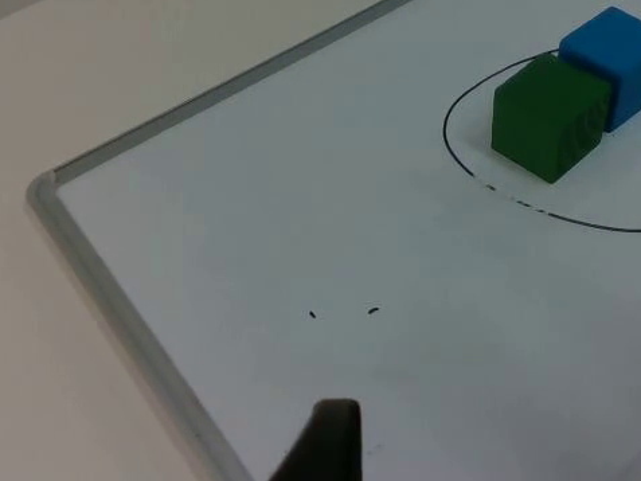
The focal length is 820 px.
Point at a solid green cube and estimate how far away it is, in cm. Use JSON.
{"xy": [551, 106], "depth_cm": 47.6}
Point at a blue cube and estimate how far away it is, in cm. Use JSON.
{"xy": [616, 46], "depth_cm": 50.6}
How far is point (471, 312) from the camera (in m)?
0.453
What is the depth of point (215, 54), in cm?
62.6
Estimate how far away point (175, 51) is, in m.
0.632
